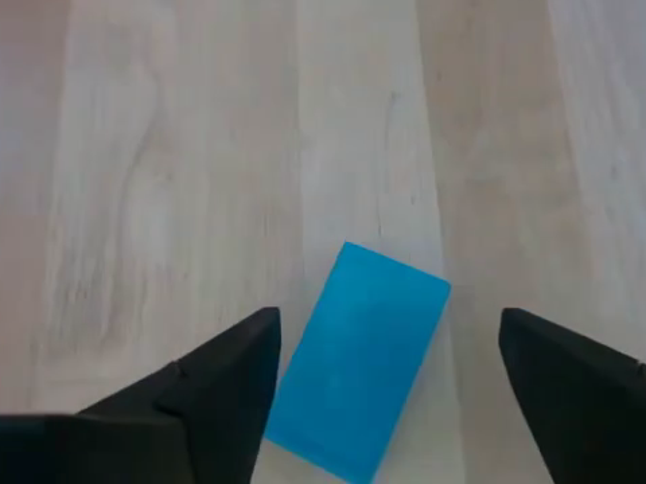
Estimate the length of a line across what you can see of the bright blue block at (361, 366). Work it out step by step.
Actual size ≈ 3.3 cm
Endpoints: (300, 341), (411, 386)
Size in the image = √((411 − 300)² + (386 − 341)²) = 120 px
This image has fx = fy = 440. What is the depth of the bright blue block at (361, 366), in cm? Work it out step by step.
Distance from the camera = focal length × actual size / size in the image = 440 × 3.3 / 120 = 12.1 cm
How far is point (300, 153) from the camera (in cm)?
15.4
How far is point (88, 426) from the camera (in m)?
0.041
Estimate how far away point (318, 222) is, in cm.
14.9
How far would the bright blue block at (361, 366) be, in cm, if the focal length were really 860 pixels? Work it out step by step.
Distance from the camera = focal length × actual size / size in the image = 860 × 3.3 / 120 = 23.6 cm
